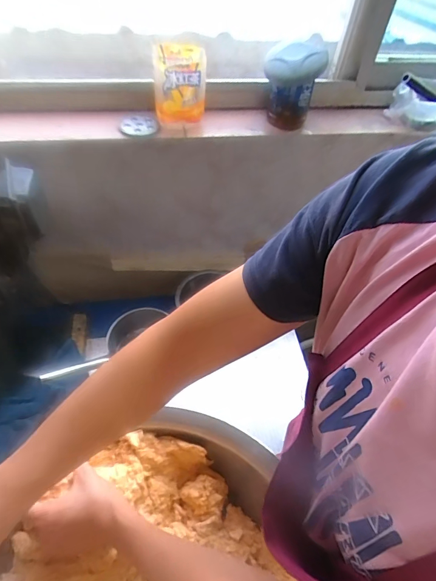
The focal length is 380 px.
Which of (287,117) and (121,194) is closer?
(287,117)

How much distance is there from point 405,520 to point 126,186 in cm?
83.3

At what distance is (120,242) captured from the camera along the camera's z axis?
928 millimetres

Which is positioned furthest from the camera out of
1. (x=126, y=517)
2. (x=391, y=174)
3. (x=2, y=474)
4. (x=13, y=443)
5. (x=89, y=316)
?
(x=89, y=316)

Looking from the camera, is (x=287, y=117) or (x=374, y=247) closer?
(x=374, y=247)

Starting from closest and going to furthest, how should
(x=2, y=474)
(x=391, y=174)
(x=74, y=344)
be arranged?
(x=391, y=174)
(x=2, y=474)
(x=74, y=344)

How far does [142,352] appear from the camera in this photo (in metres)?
0.350

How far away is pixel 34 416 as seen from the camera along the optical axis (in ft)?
2.471

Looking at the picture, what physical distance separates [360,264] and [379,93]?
0.821 m

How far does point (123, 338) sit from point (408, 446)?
77.3cm

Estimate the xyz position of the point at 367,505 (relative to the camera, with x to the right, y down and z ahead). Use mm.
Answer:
(88, 127, 222)

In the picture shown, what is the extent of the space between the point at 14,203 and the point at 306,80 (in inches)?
22.76

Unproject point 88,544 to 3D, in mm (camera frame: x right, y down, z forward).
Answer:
(-134, 264, 389)

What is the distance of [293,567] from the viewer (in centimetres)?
26.6

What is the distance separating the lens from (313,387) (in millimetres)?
296

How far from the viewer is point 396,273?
0.771 ft

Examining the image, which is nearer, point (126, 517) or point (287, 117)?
point (126, 517)

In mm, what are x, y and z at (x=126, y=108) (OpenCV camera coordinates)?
(-195, -390, 803)

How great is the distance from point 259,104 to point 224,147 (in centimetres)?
19.0

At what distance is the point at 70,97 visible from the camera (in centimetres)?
72.2

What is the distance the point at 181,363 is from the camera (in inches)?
13.79

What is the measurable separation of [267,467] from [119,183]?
685 mm

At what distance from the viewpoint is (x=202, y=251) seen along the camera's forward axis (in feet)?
3.222
